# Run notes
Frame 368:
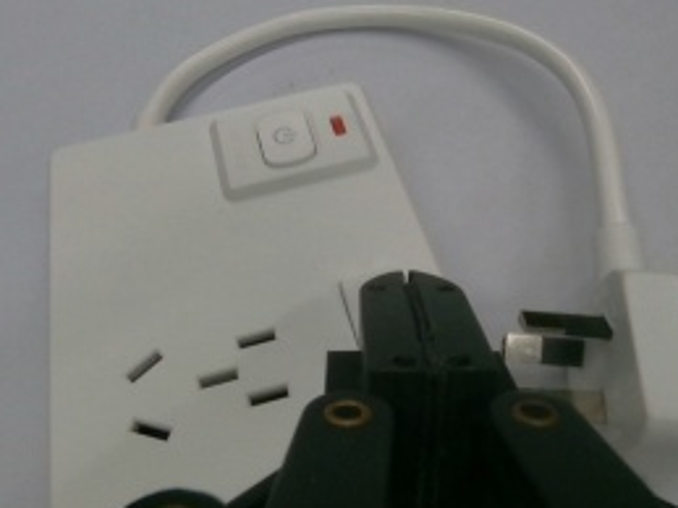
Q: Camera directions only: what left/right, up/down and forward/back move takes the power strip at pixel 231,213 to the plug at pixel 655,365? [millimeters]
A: 83 mm to the right, 32 mm down, 33 mm back
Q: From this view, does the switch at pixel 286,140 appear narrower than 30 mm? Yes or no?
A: yes
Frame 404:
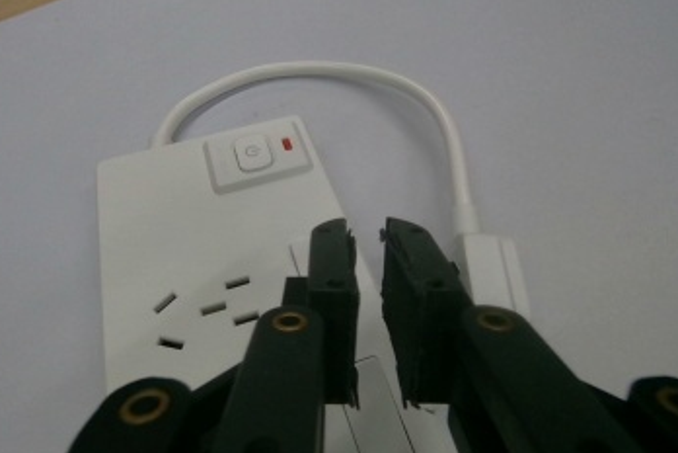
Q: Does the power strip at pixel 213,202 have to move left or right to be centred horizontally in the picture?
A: right
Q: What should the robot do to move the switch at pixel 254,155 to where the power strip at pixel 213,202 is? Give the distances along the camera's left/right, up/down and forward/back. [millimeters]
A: 14 mm to the left, 19 mm down, 9 mm back
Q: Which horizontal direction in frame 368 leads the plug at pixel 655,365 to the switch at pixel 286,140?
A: left
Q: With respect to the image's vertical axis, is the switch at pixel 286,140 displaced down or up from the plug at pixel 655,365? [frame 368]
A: up
